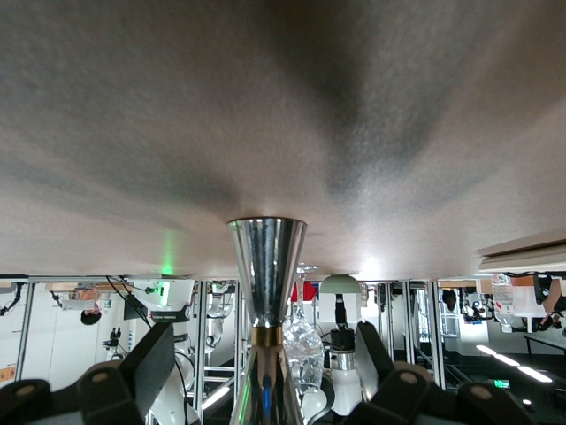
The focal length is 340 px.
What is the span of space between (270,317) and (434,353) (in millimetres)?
1660

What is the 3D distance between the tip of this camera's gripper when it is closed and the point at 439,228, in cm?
11.4

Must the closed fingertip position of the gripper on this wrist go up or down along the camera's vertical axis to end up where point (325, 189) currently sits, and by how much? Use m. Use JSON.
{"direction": "up", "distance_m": 0.071}

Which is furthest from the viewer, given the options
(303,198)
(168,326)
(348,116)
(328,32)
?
(168,326)

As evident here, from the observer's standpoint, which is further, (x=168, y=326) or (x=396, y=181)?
(x=168, y=326)

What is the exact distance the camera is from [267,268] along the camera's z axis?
6.29 inches

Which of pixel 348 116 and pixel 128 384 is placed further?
pixel 128 384

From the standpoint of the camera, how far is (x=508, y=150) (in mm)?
79

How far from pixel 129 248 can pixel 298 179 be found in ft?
0.738

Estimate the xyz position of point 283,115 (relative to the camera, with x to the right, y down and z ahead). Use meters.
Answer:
(0.000, -0.018, 0.063)

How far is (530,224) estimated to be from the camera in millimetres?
177

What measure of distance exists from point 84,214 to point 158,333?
0.061 meters

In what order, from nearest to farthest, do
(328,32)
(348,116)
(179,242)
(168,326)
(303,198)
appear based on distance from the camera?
1. (328,32)
2. (348,116)
3. (303,198)
4. (168,326)
5. (179,242)

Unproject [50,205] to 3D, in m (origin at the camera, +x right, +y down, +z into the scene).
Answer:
(-0.090, -0.004, 0.131)

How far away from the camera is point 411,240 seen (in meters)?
0.238

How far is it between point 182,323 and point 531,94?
47.22 inches

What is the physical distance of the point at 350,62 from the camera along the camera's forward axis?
0.048 m

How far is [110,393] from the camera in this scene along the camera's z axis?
100mm

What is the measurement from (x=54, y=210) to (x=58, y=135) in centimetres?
8.6

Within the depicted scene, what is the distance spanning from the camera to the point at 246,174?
9.5cm

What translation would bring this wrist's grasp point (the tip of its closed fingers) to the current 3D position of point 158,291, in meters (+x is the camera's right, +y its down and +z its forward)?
(-0.401, 0.182, 0.942)

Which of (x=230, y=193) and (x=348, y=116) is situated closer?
(x=348, y=116)

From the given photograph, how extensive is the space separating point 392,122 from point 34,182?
0.103 metres

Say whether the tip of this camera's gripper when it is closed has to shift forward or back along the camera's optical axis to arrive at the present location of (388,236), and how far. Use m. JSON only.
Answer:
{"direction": "forward", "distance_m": 0.058}

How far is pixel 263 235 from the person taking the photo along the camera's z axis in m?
0.157

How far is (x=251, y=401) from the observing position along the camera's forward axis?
0.145 metres

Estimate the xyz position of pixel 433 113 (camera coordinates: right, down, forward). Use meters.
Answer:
(0.027, -0.019, 0.062)
